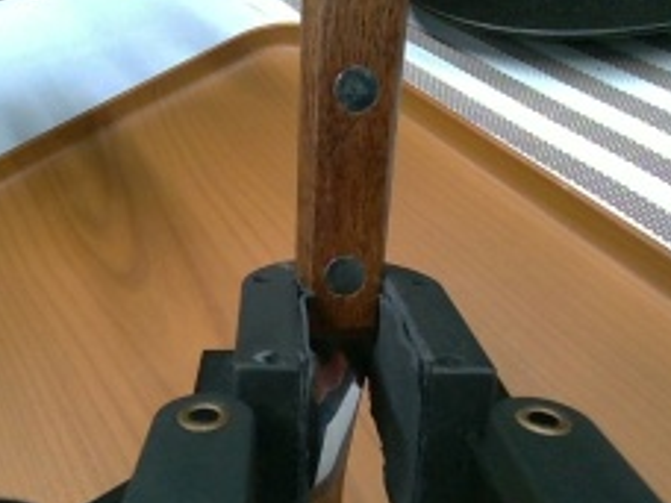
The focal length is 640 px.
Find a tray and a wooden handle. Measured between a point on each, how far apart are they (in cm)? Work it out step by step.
Tray: at (25, 304), depth ≈ 25.7 cm
Wooden handle: at (366, 54), depth ≈ 7.9 cm
Gap across the image ≈ 11.8 cm
Depth gap = 25.7 − 7.9 = 17.8 cm
Distance = √(gap across the image² + depth gap²) = √(11.8² + 17.8²) = 21.4 cm
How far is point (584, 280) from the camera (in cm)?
20.9
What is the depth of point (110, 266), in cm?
26.0
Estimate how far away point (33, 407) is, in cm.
22.4
